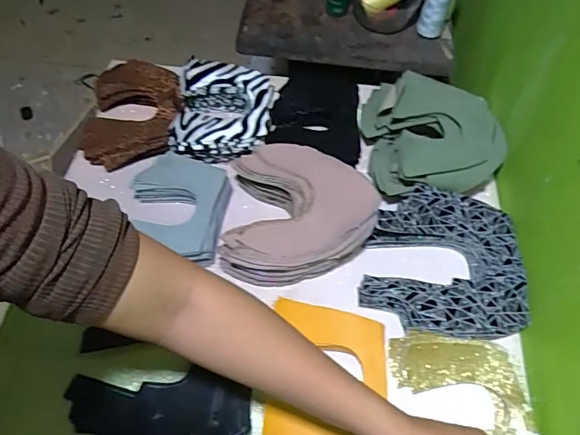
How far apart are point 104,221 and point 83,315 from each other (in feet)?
0.206

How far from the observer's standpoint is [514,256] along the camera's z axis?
563mm

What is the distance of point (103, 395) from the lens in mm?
482

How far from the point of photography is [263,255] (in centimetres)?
53.5

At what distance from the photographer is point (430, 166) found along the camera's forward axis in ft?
1.925

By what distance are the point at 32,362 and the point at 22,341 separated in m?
0.045

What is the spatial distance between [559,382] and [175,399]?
39.1cm

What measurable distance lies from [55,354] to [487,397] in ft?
1.592

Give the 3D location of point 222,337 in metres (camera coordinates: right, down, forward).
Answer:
(-0.049, 0.087, 0.334)

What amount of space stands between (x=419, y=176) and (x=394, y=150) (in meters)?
0.048

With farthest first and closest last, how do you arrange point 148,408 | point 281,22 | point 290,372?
1. point 281,22
2. point 148,408
3. point 290,372

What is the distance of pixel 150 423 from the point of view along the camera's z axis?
1.505ft

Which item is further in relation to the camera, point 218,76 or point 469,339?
point 218,76

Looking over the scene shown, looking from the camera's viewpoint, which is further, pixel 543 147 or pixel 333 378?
pixel 543 147

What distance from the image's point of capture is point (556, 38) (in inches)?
21.88

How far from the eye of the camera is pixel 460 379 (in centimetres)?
50.3

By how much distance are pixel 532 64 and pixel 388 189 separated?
244 millimetres

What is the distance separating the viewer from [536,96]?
572 millimetres

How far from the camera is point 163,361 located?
50.1 cm

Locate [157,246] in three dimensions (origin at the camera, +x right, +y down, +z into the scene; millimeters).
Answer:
(-97, 21, 337)

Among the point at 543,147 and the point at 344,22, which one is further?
the point at 344,22

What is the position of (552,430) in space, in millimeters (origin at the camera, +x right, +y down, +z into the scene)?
(265, 215, 464)

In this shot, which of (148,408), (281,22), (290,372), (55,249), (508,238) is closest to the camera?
(55,249)
